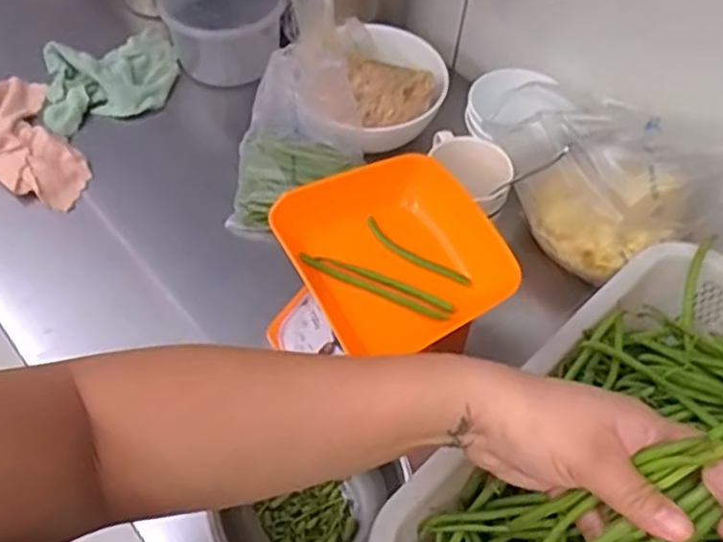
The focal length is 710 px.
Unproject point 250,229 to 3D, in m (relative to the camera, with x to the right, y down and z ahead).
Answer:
(-0.116, -0.042, 0.735)

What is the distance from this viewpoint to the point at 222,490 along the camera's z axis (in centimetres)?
36.1

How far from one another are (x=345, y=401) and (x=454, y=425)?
0.193ft

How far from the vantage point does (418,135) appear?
76.7 cm

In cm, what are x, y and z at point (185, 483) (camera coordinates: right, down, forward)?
(-8.8, 10.7, 34.9)

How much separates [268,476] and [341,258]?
231mm

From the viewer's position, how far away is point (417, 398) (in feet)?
1.188

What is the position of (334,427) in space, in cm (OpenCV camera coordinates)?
(-1.4, 7.9, 35.6)

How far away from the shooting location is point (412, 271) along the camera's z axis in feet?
1.828

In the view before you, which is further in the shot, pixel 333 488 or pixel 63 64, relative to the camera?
pixel 63 64

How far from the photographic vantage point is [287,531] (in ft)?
1.836

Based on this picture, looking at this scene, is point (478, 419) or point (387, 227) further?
point (387, 227)

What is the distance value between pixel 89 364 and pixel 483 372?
20.2 cm

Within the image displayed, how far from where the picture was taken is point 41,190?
0.741m

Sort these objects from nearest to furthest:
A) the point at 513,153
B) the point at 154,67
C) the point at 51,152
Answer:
the point at 513,153 → the point at 51,152 → the point at 154,67

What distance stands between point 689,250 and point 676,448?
319mm

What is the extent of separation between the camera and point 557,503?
0.380 metres

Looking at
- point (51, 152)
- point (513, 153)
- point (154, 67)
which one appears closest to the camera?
point (513, 153)

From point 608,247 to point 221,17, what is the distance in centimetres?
53.3

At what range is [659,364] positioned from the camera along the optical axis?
578mm

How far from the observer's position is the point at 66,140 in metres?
0.780

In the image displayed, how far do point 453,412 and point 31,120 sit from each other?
26.26 inches
